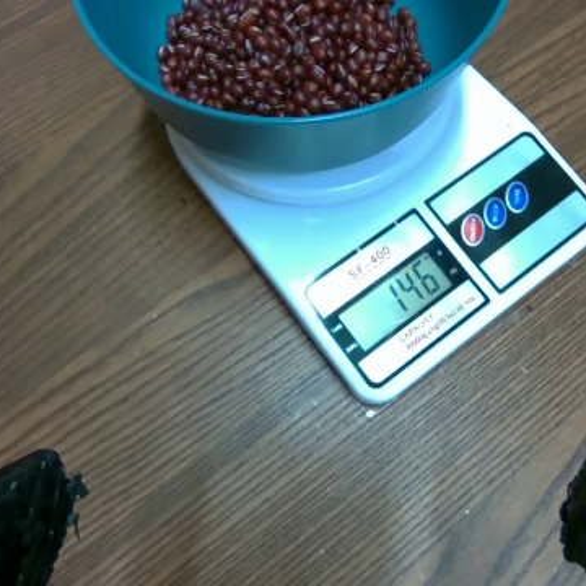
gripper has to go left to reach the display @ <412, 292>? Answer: no
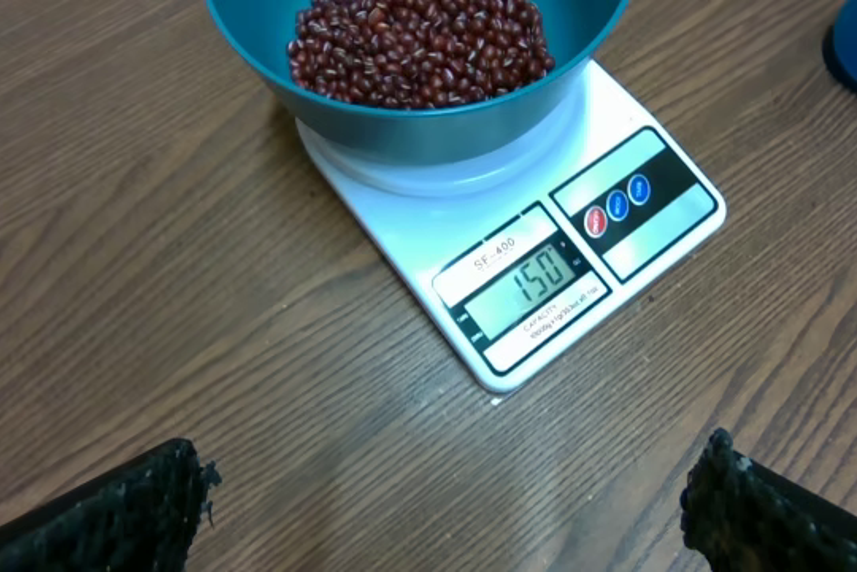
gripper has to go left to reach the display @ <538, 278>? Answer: no
